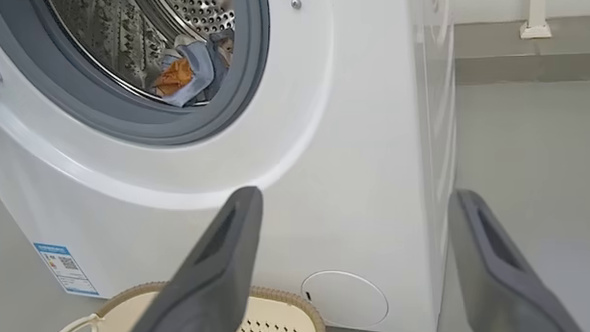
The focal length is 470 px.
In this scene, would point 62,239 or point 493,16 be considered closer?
point 62,239

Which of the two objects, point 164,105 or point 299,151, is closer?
point 299,151

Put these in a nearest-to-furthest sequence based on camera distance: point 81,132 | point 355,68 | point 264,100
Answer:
point 355,68 < point 264,100 < point 81,132

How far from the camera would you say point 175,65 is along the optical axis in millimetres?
605

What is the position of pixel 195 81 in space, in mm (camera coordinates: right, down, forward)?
(-117, -101, 566)

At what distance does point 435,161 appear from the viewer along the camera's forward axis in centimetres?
48.8

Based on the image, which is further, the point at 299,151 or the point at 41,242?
the point at 41,242

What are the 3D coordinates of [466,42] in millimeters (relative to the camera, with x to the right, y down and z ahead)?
(373, -267, 978)

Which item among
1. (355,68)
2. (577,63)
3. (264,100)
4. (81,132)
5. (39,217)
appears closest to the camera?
(355,68)

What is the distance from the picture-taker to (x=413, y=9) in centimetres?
34.6

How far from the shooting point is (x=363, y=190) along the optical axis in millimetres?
441

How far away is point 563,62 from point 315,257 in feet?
2.392

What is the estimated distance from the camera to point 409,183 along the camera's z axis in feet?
1.374

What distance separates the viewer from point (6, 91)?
54.3cm

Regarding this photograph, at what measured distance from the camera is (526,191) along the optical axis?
0.732 meters

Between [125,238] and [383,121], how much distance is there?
1.236 feet

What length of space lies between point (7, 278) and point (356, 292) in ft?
2.099

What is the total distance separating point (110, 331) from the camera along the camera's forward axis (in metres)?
0.552

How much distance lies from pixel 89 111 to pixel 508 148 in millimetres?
682

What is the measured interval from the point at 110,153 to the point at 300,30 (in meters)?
0.284

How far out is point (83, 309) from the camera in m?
0.749

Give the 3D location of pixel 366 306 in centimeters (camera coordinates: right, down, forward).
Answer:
(8.1, 15.6, 53.8)

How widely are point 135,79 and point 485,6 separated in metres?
0.764
